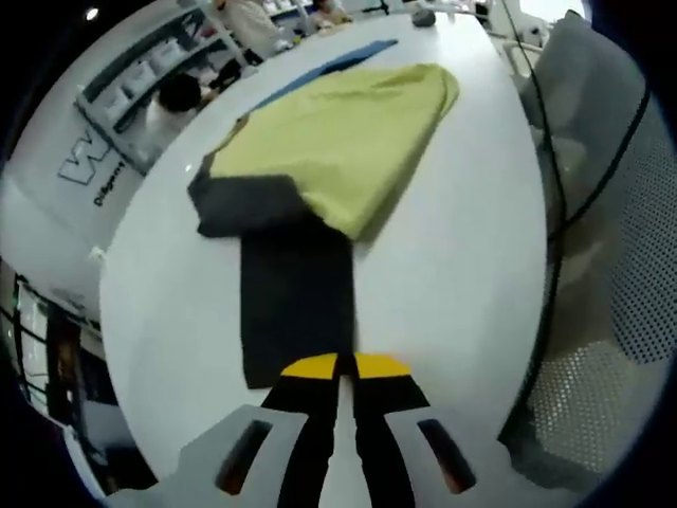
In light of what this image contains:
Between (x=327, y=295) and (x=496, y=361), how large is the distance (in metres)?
0.116

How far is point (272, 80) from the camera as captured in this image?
502 mm

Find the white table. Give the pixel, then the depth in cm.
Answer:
[455, 275], 12.6 cm

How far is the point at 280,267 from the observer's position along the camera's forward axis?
6.73 inches

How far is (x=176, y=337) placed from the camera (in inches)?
7.06

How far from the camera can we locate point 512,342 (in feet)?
0.315

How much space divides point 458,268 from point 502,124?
0.598 feet

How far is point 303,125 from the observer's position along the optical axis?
0.851 feet

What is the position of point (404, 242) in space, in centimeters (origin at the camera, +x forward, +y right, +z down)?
(14.7, 4.0, -0.8)

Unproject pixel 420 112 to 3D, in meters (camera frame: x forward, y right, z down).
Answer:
(0.198, 0.083, -0.154)

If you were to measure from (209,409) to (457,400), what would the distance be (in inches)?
7.46

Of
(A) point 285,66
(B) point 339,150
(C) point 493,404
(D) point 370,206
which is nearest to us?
(C) point 493,404

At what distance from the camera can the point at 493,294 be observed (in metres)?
0.112

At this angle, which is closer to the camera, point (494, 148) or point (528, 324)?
point (528, 324)

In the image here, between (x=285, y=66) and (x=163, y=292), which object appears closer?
(x=163, y=292)

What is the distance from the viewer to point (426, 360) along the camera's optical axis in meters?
0.111

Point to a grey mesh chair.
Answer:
[624,265]

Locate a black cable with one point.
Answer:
[560, 187]

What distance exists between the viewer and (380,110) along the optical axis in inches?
8.71

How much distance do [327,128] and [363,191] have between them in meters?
0.131
